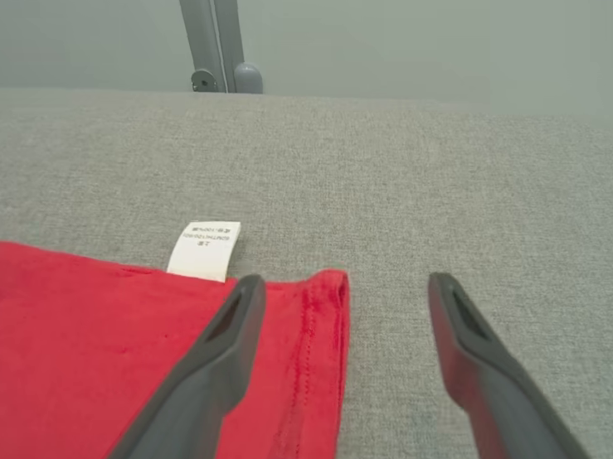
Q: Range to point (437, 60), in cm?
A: Point (437, 60) sits about 58.8 cm away.
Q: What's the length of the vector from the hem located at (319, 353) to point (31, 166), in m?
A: Around 0.207 m.
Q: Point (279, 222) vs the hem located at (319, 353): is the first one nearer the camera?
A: no
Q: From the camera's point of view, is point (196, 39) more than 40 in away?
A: no
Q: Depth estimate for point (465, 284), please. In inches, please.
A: 7.7 in, roughly.
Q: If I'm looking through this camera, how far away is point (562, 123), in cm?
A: Its depth is about 31.9 cm.
